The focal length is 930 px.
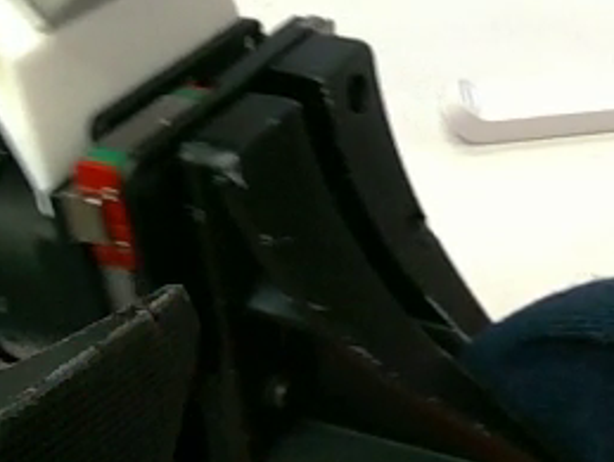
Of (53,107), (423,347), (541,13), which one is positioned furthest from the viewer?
(541,13)

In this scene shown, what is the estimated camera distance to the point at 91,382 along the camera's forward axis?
0.118 metres

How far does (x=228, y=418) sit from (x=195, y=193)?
51mm

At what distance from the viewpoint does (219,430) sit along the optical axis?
18.9 centimetres

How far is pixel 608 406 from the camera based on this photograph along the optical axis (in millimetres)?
176

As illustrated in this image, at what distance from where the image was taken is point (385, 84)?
55.6 centimetres

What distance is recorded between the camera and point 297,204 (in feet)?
0.540

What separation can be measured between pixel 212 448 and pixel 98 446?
77 mm

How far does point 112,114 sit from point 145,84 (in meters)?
0.011

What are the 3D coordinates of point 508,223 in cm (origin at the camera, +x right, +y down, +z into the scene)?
(10.5, -0.4, 47.6)

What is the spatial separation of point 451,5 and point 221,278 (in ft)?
1.556

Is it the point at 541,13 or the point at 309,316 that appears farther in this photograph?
the point at 541,13

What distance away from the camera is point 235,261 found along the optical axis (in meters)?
0.168

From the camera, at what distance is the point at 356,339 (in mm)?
169

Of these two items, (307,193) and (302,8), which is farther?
(302,8)

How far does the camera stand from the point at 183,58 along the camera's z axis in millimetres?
178

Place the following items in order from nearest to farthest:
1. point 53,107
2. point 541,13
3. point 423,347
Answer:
point 53,107
point 423,347
point 541,13

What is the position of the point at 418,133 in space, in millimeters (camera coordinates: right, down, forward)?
(63, -55, 525)

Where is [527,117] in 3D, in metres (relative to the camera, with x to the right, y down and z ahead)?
(0.121, -0.063, 0.500)

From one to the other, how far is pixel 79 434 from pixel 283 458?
85mm

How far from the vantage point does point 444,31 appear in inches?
22.97
